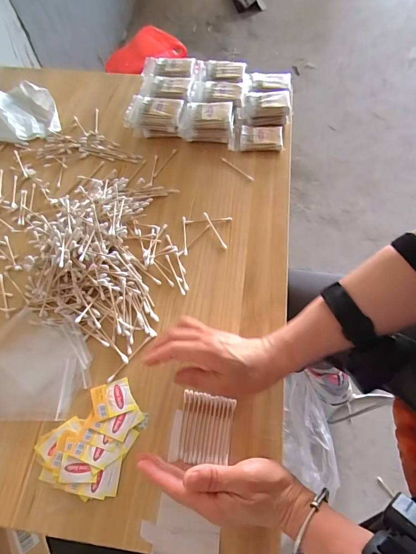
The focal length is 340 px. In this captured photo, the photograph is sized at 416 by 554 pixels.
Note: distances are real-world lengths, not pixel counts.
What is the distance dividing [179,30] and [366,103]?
0.919 metres

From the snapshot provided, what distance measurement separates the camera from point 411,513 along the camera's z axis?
11.68 inches

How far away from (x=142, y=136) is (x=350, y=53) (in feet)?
4.289

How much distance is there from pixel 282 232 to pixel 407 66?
1393 mm

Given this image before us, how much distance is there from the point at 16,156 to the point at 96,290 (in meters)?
0.313

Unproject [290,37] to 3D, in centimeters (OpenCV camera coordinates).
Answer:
(35.7, -103.5, 146.7)

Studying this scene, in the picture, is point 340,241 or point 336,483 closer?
point 336,483

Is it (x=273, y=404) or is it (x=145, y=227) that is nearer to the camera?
(x=273, y=404)

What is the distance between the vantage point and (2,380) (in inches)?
15.90

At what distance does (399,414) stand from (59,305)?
1.612 ft

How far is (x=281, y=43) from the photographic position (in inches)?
56.65

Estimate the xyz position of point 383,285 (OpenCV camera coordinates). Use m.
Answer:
(0.167, 0.008, 0.325)

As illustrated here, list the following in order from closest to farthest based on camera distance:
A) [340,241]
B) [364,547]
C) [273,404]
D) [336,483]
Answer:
[364,547], [273,404], [336,483], [340,241]

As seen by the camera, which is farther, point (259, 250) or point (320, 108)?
point (320, 108)

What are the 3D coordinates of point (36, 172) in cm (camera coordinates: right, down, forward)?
(-28.8, -17.5, 57.2)

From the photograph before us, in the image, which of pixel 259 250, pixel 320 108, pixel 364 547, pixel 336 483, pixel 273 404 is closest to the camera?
pixel 364 547

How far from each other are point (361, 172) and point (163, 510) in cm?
126.0

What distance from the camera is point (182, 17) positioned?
150.3cm

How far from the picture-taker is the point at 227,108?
0.580m

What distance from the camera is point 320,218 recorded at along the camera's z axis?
1190 mm

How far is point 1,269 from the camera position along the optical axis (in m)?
0.489

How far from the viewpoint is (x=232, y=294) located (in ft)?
1.543

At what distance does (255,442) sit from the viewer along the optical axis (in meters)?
0.380
